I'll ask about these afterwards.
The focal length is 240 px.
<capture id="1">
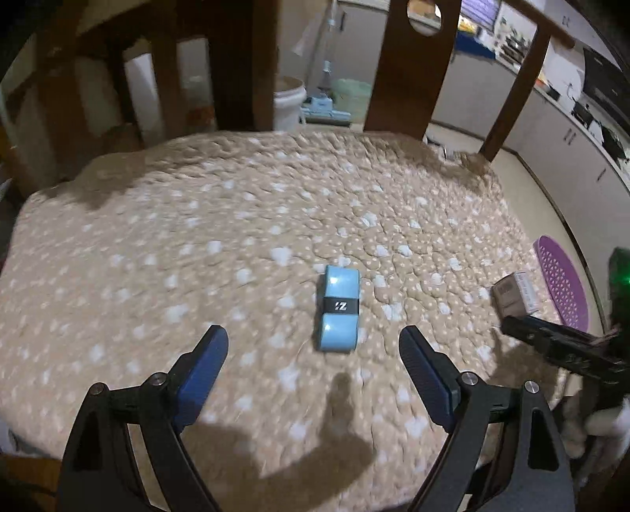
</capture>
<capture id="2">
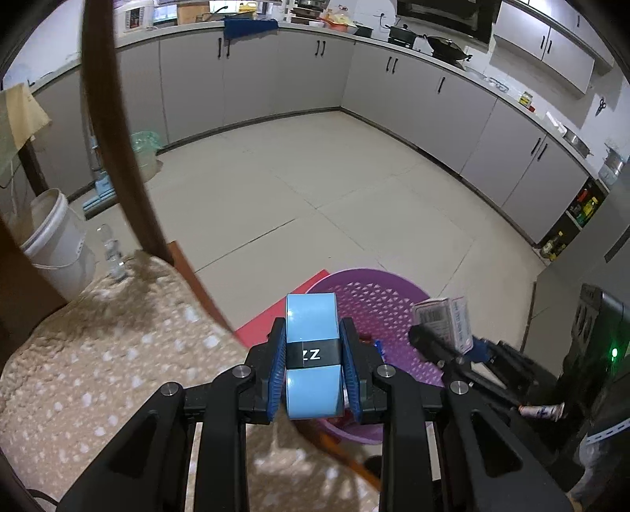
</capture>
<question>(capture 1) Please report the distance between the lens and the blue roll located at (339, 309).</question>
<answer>About 16.7 centimetres</answer>
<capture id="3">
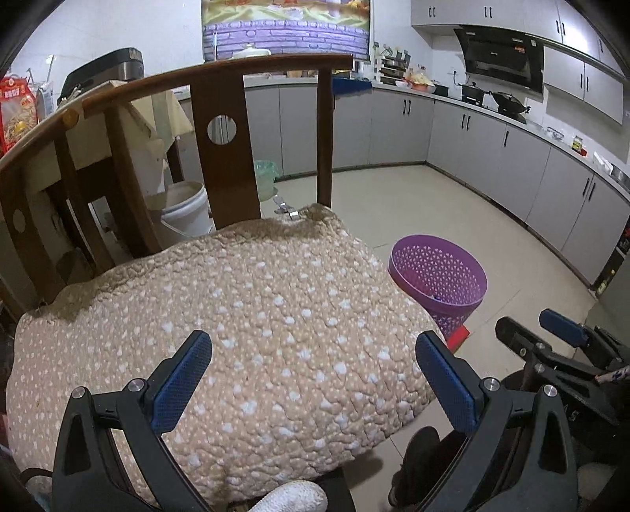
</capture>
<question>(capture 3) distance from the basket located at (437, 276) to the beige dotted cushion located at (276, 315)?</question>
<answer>About 41.5 centimetres</answer>
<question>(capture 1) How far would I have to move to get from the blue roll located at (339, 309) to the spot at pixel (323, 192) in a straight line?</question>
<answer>About 14.1 centimetres</answer>
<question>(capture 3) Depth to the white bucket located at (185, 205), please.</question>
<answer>About 83.4 centimetres</answer>
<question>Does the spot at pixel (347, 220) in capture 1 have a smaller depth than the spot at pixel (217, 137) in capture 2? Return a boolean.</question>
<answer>True</answer>
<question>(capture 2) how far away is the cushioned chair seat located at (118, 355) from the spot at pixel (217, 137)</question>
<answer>About 149.6 centimetres</answer>
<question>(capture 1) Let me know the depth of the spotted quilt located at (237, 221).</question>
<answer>About 21.5 centimetres</answer>
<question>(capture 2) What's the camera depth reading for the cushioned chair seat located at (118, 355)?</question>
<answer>About 17.5 centimetres</answer>
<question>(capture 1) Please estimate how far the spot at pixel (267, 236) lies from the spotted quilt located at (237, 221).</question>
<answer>About 3.6 centimetres</answer>
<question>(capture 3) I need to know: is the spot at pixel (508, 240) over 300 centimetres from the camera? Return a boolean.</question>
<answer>False</answer>
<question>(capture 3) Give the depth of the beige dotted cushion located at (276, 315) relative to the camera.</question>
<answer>About 32.6 centimetres</answer>
